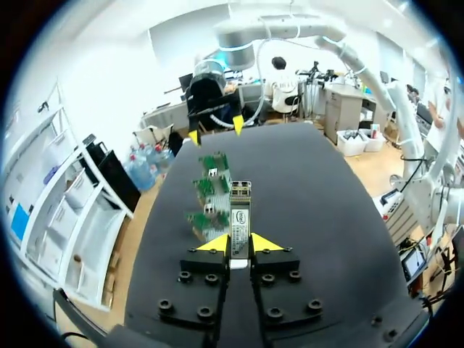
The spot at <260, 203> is 0 mm above the table.
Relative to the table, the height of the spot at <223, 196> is 102 mm.
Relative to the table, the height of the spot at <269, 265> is 230 mm.
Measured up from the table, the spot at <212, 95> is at 262 mm.
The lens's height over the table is 318 mm.
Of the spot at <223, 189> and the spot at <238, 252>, the spot at <238, 252> is higher.
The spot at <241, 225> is 216 mm above the table.
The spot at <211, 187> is 127 mm above the table.
